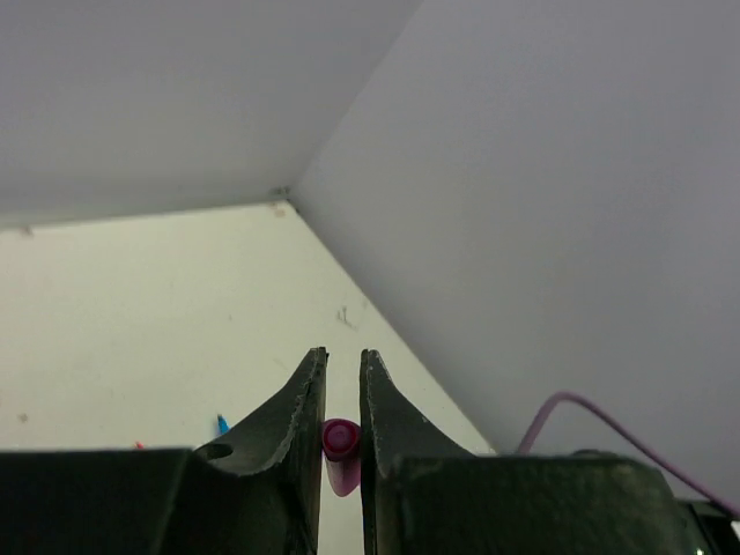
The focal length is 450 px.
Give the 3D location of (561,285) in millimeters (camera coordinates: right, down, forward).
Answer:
(288, 6, 703)

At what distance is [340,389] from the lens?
1.991 ft

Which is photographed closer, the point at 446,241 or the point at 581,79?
the point at 581,79

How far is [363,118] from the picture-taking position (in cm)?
81.6

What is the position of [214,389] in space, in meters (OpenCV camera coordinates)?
(-0.184, 0.122, 0.507)

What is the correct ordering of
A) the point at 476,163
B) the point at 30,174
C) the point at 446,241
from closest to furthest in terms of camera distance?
the point at 30,174, the point at 476,163, the point at 446,241

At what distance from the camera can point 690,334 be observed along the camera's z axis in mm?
629

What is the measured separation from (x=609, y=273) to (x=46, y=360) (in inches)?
27.77

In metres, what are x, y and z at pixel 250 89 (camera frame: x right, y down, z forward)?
(-0.172, -0.260, 0.609)

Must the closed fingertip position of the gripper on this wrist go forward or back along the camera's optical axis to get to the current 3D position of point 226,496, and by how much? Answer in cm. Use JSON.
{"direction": "back", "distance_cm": 10.4}

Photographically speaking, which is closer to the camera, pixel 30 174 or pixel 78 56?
pixel 78 56

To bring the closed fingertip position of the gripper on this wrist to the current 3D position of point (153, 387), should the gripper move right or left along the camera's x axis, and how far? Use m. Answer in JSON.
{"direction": "left", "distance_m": 0.224}

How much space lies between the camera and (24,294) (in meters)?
0.443

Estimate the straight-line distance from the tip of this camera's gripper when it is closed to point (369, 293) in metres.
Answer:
0.713

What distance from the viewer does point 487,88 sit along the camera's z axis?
0.699 m

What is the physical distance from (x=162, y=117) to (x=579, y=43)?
565 mm

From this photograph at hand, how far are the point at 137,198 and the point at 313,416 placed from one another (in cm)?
62.7

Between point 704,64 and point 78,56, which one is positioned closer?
point 78,56

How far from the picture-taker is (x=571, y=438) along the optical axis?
0.748 m

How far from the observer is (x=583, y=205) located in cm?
66.6

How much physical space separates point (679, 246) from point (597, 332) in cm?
16.6

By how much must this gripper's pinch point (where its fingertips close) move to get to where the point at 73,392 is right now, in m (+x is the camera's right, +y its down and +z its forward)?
(-0.273, 0.079, 0.265)

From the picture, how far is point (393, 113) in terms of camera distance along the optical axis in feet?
2.574

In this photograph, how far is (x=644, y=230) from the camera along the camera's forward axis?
0.632 meters

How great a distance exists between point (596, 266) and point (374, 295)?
38.7 cm

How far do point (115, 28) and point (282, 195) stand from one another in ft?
1.600

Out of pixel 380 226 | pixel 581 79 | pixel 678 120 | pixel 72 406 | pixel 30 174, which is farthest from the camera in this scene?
pixel 380 226
